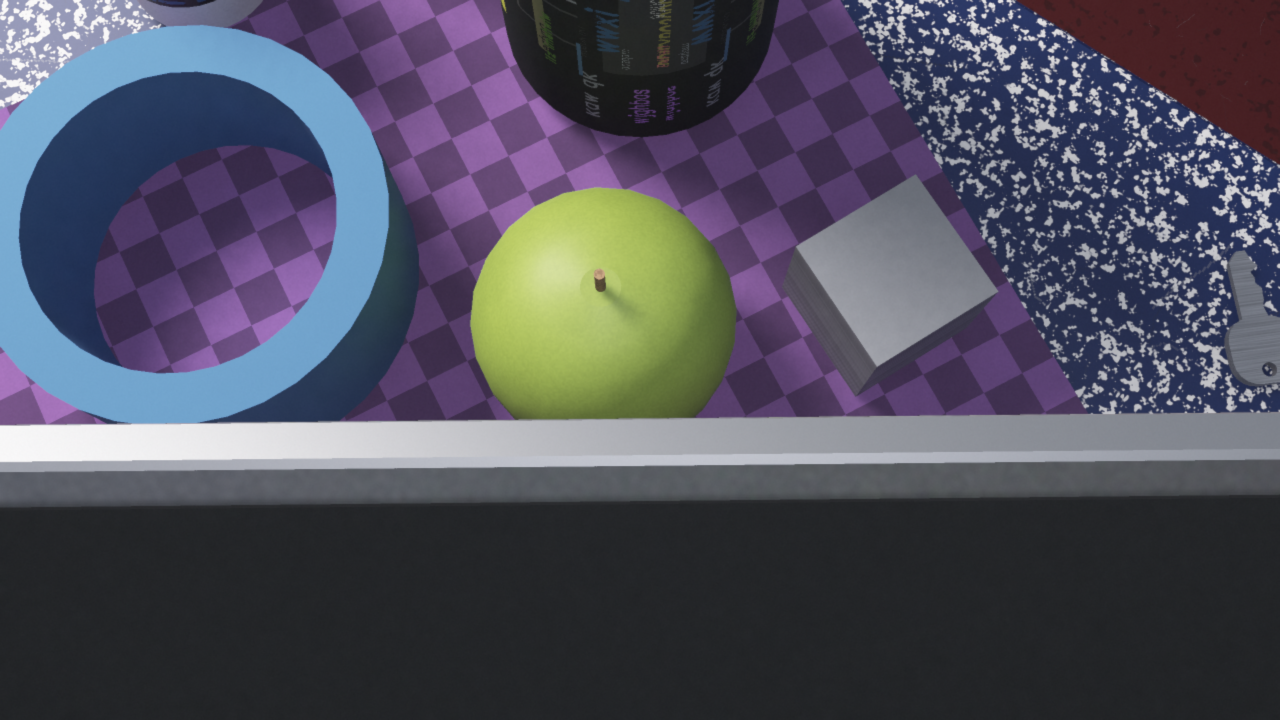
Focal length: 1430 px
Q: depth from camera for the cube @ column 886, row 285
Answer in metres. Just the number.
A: 0.35
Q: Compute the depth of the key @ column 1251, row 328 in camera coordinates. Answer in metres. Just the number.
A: 0.38
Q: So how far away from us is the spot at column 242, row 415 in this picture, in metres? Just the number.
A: 0.33
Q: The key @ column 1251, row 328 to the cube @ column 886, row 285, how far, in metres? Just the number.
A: 0.11
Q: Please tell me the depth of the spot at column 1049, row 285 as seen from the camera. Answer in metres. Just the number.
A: 0.39
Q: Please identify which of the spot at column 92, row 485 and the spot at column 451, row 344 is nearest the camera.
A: spot at column 92, row 485
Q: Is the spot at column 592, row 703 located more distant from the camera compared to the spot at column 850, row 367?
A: no
